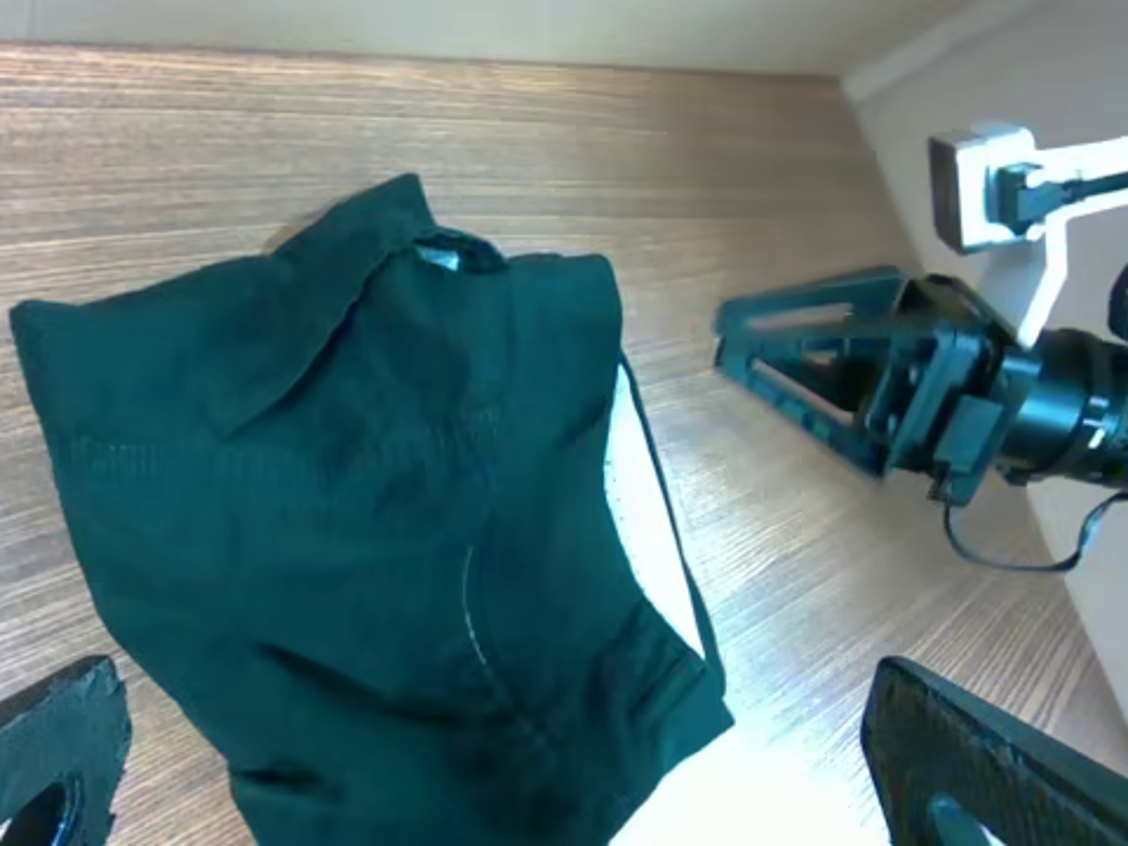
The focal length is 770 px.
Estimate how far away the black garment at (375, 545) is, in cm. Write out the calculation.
True span: about 24.9 cm
Edge pixels: (106, 623), (603, 480)
Span in the image = sqrt((603 - 106)^2 + (623 - 480)^2) = 517 px
Distance = focal length * true span / span in the image = 770 * 24.9 / 517 = 37.1 cm
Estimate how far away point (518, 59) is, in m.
0.526
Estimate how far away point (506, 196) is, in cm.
48.5
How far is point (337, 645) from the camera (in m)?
0.332
